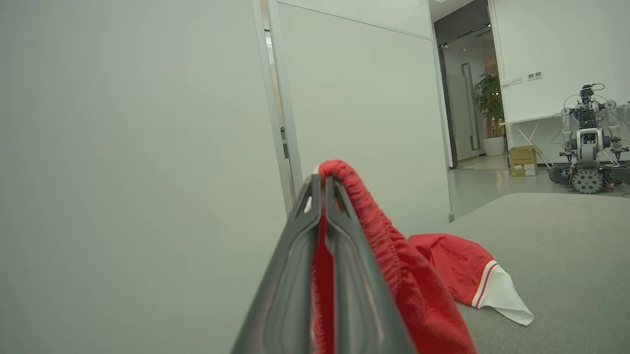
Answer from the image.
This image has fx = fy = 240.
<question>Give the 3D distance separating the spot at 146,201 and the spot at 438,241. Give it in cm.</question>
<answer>Somewhere around 71.4 centimeters.</answer>
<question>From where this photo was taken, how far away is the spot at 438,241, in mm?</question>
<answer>529 millimeters or so.</answer>
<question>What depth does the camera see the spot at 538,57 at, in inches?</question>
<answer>112.2 inches, roughly.</answer>
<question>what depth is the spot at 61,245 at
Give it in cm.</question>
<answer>Close to 50.9 centimeters.</answer>
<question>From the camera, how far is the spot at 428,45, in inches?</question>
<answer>Somewhere near 50.9 inches.</answer>
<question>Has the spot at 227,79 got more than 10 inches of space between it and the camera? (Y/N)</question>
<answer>Y</answer>
